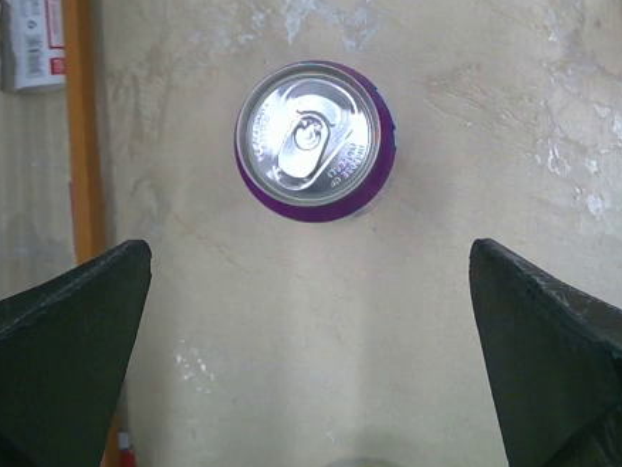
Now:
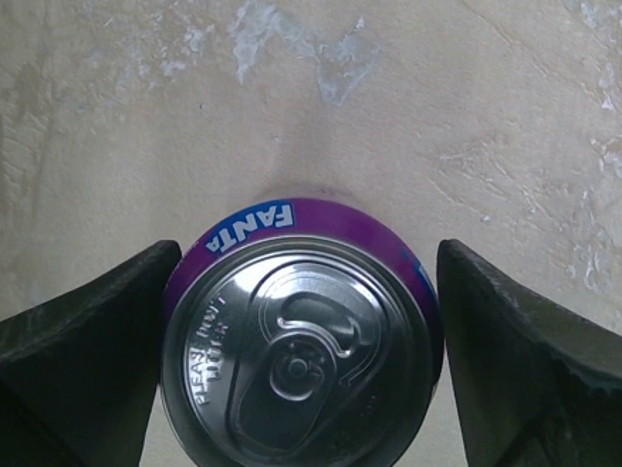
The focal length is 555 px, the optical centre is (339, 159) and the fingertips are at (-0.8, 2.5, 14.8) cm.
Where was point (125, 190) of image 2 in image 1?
[217, 121]
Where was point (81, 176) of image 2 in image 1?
[189, 114]
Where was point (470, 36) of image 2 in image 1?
out of view
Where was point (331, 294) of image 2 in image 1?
[325, 94]
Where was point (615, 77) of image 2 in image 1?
[556, 18]
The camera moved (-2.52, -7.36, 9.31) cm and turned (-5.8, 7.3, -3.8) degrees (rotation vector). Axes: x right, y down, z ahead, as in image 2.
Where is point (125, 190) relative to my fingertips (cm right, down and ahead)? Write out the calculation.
In image 1: (217, 121)
Lens distortion: small
Without the rotation = (217, 121) rotated by (5.8, -7.3, 3.8) degrees = (143, 51)
Disparity in y = 51 − 190 = -139 px
Pixels from centre = 51 − 159 = -108 px
Depth = (focal length × move down − pixels from centre × move ahead) / disparity = (555 × (-7.36) − (-108) × 9.31) / (-139) = (-4084.8 − (-1005.48)) / (-139) = -3079.32 / (-139) = 22.2 cm
Right of the camera = (x − centre x) × depth / focal length = (125 − 339) × 22.2 / 555 = -8.6 cm
Down from the camera = (y − centre y) × depth / focal length = (190 − 159) × 22.2 / 555 = 1.2 cm
Offset = (right, down, depth) − fingertips = (-8.6, 1.2, 22.2) − (-0.8, 2.5, 14.8) = (-7.8, -1.3, 7.4) cm
Is that point where the fingertips would close? no
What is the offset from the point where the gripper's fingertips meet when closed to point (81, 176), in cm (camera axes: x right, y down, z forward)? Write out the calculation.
In image 1: (189, 114)
Lens distortion: small
Without the rotation = (189, 114) rotated by (5.8, -7.3, 3.8) degrees = (113, 41)
Disparity in y = 41 − 176 = -135 px
Pixels from centre = 41 − 159 = -118 px
Depth = (focal length × move down − pixels from centre × move ahead) / disparity = (555 × (-7.36) − (-118) × 9.31) / (-135) = (-4084.8 − (-1098.58)) / (-135) = -2986.22 / (-135) = 22.1 cm
Right of the camera = (x − centre x) × depth / focal length = (81 − 339) × 22.1 / 555 = -10.3 cm
Down from the camera = (y − centre y) × depth / focal length = (176 − 159) × 22.1 / 555 = 0.7 cm
Offset = (right, down, depth) − fingertips = (-10.3, 0.7, 22.1) − (-0.8, 2.5, 14.8) = (-9.5, -1.8, 7.3) cm
Is that point where the fingertips would close? no
